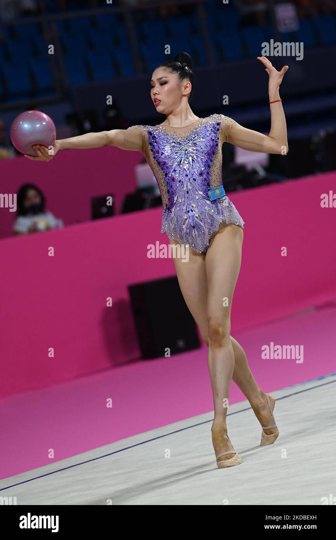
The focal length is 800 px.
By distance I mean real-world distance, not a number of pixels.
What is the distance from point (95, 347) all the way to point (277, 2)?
29.5 feet

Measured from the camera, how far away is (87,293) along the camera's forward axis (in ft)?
21.8

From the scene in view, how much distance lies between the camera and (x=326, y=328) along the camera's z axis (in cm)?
688

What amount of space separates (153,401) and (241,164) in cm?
488

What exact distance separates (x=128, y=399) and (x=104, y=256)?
160cm

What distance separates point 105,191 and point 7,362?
3983mm

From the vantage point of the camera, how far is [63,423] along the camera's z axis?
520 cm

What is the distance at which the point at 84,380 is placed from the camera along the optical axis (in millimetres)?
6438

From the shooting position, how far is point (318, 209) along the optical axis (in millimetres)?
7926

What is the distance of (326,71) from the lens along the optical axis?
1323 cm

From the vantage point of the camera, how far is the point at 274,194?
7.67 m

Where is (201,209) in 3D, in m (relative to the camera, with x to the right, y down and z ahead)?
(0.15, -0.27, 3.59)

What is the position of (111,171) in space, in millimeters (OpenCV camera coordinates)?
(-691, -1196, 9758)

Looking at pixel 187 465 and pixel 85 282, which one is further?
pixel 85 282

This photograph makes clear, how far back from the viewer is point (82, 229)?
6621 millimetres

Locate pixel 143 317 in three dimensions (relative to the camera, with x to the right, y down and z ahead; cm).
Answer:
(-21, 41, 681)

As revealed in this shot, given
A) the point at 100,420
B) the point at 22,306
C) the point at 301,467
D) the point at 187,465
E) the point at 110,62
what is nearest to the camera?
the point at 301,467

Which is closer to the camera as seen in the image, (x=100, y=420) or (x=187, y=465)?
(x=187, y=465)

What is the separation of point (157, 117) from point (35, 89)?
73.2 inches

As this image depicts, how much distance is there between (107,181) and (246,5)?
5614 mm

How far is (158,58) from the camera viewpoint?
40.3 ft

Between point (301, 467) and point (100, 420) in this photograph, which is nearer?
point (301, 467)

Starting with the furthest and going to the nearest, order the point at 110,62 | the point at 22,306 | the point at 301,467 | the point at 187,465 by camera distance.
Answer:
the point at 110,62, the point at 22,306, the point at 187,465, the point at 301,467
